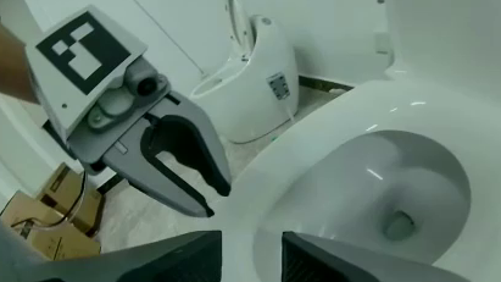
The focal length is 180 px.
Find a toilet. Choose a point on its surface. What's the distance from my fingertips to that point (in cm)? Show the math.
Where the fingertips would meet: pixel (243, 228), depth ≈ 10.7 cm
Toilet: pixel (249, 97), depth ≈ 94.8 cm
Forward = object depth - fingertip depth = 94.8 - 10.7 = 84.1 cm
Right of the fingertips ≈ -2.4 cm
Down from the fingertips ≈ -28.9 cm
Distance = √(forward² + right² + down²) = √(84.1² + (-2.4)² + (-28.9)²) = 89.0 cm
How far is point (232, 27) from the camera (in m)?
1.035
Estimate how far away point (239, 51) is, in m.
1.096
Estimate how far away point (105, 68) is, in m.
0.105
